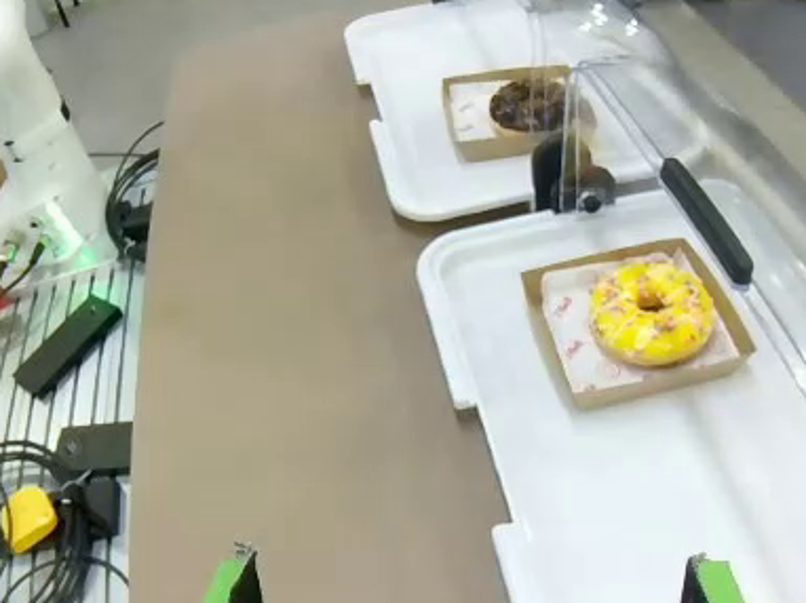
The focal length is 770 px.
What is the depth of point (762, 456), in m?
0.497
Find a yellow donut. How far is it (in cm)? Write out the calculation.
Position in the image: (655, 317)
Endpoints: (591, 314), (714, 314)
Apparent size = 714 − 591 = 123 px
Real size ≈ 9.3 cm
Depth = focal length × real size ÷ apparent size = 770 × 9.3 ÷ 123 = 58.2 cm
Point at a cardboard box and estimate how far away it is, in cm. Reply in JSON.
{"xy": [686, 374], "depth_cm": 52.9}
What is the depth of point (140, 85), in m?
2.730
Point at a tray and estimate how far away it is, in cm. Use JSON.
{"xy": [739, 469], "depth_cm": 49.4}
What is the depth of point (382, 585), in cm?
48.4
